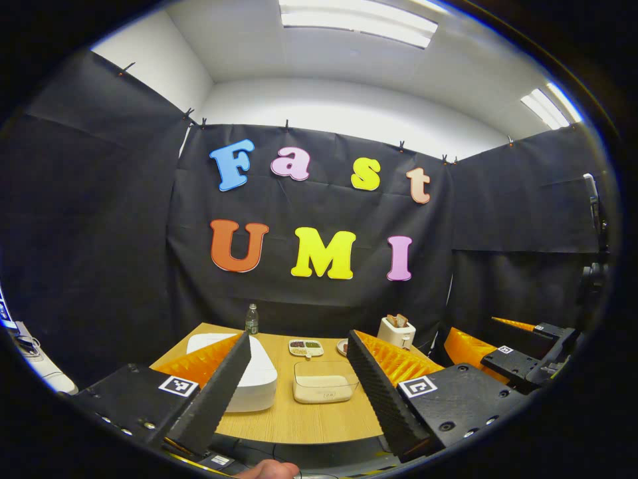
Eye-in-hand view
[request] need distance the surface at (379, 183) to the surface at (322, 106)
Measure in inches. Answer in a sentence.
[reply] The surface at (322, 106) lies at a distance from the surface at (379, 183) of about 34.1 in.
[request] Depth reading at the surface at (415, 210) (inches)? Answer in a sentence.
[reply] The distance between the lens and the surface at (415, 210) is 44.6 in.
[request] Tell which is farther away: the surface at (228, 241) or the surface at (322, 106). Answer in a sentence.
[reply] Seen from the camera, of the surface at (228, 241) and the surface at (322, 106) the further one is the surface at (322, 106).
